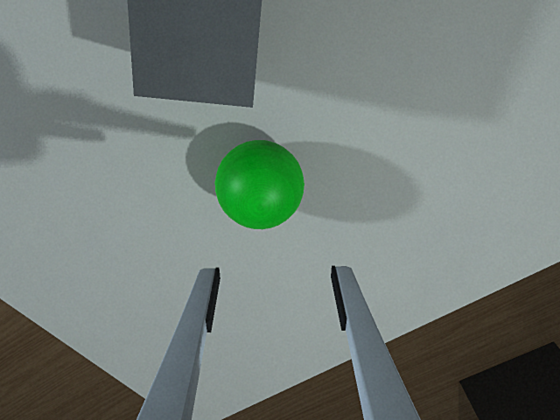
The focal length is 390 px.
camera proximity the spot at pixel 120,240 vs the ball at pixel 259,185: the ball at pixel 259,185
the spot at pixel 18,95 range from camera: 24.1 centimetres
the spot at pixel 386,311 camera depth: 35.4 centimetres
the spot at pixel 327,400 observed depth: 149.0 centimetres
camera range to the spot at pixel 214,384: 39.2 centimetres
